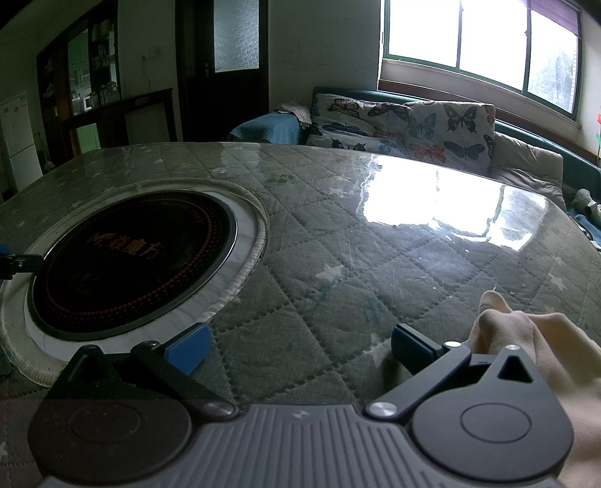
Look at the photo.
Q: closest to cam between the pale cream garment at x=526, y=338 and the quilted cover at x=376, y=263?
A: pale cream garment
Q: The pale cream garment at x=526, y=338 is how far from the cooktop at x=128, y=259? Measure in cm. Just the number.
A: 30.1
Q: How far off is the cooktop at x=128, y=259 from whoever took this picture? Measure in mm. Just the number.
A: 219
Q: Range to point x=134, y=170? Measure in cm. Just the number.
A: 40.2
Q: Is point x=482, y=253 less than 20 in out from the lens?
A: Yes
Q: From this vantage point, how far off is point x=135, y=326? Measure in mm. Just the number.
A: 160
